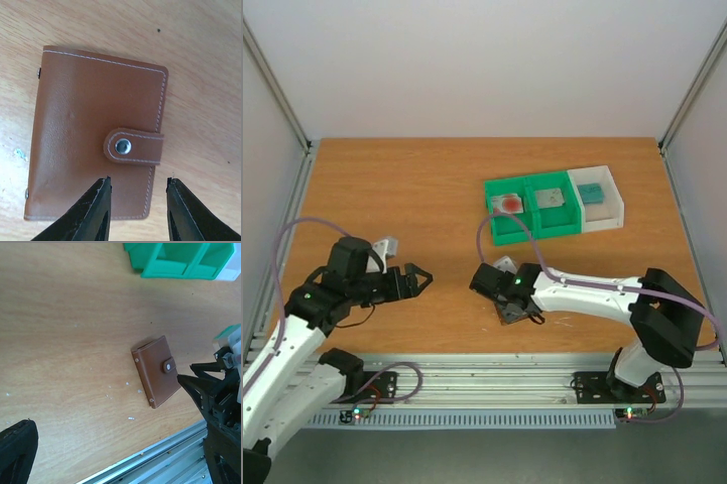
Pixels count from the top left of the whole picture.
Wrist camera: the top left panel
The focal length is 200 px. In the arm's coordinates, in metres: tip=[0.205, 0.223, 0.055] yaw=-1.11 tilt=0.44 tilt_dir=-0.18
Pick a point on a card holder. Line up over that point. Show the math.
Card holder: at (78, 125)
Going straight down, the gripper lands at: (125, 166)
Gap right in the picture ≈ -0.028 m
Gap up in the picture ≈ 0.027 m
Picture right, in the arm's axes = (cos(yaw), sin(yaw)) = (cos(-1.11), sin(-1.11)) = (0.445, -0.896)
Picture up, in the arm's axes = (-sin(yaw), cos(yaw)) = (0.896, 0.445)
Move = gap right × picture right + gap up × picture up = -0.028 × (0.445, -0.896) + 0.027 × (0.896, 0.445) = (0.012, 0.037) m
Target = tip + move = (0.205, 0.223) + (0.012, 0.037) = (0.217, 0.260) m
Length of the move = √(0.012² + 0.037²) = 0.039 m
Already lined up (within 0.02 m)? 0.039 ≥ 0.02, so no
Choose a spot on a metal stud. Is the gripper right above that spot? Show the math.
Metal stud: at (123, 146)
Going straight down, the gripper lands at: (125, 166)
Gap right in the picture ≈ -0.002 m
Gap up in the picture ≈ 0.014 m
Picture right, in the arm's axes = (cos(yaw), sin(yaw)) = (cos(-1.11), sin(-1.11)) = (0.445, -0.896)
Picture up, in the arm's axes = (-sin(yaw), cos(yaw)) = (0.896, 0.445)
Move = gap right × picture right + gap up × picture up = -0.002 × (0.445, -0.896) + 0.014 × (0.896, 0.445) = (0.012, 0.008) m
Target = tip + move = (0.205, 0.223) + (0.012, 0.008) = (0.217, 0.231) m
Length of the move = √(0.012² + 0.008²) = 0.014 m
Lined up (within 0.02 m)? 0.014 < 0.02, so yes
